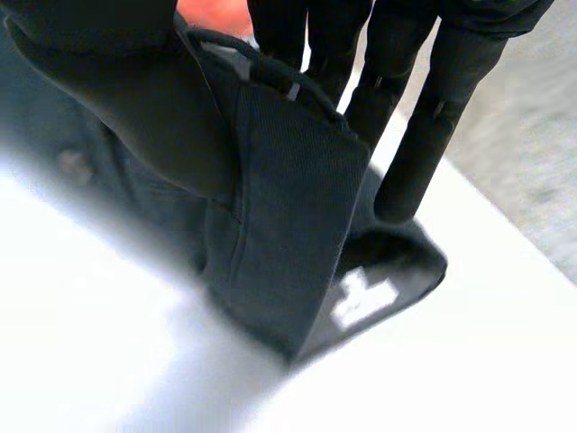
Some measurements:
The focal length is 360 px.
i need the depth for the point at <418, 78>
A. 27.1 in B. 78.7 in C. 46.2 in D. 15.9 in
A
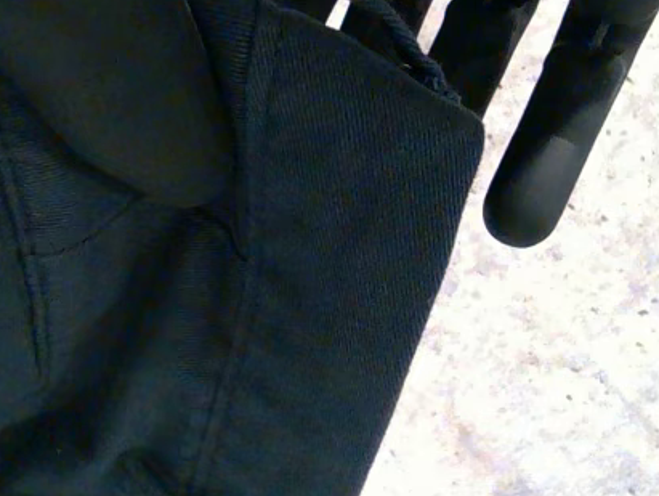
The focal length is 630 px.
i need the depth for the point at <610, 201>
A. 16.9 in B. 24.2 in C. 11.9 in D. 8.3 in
B
